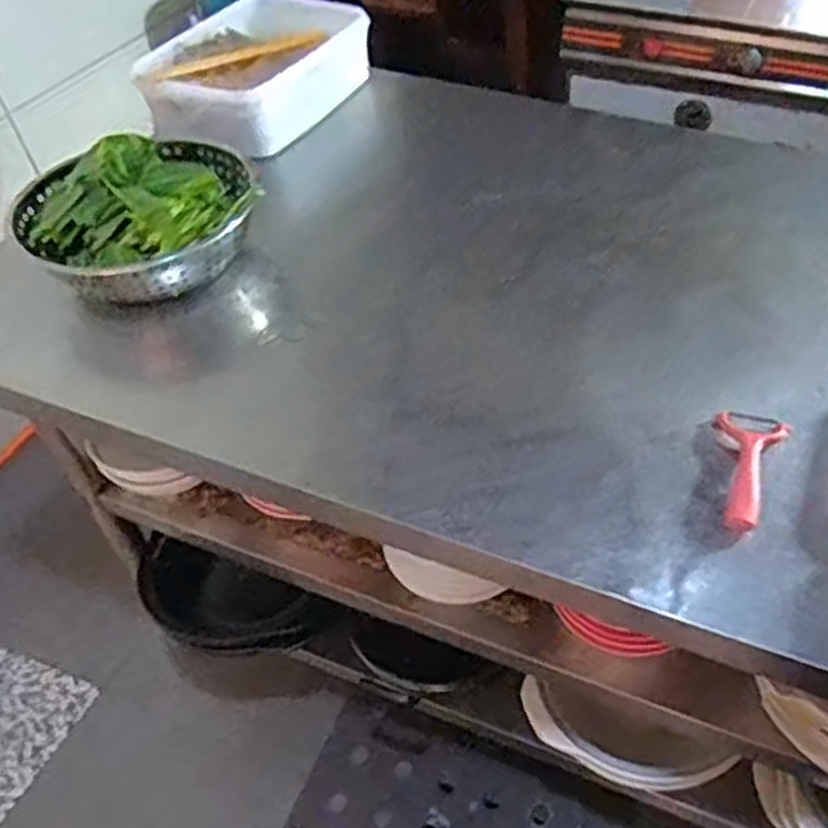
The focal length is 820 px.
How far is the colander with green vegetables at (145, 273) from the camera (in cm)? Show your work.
Edge pixels: (8, 225), (255, 198)
Actual span ≈ 29.2 cm
Span in the image = √((255 - 8)² + (225 - 198)²) = 248 px
Distance = focal length · actual span / span in the image = 820 · 29.2 / 248 = 96.5 cm
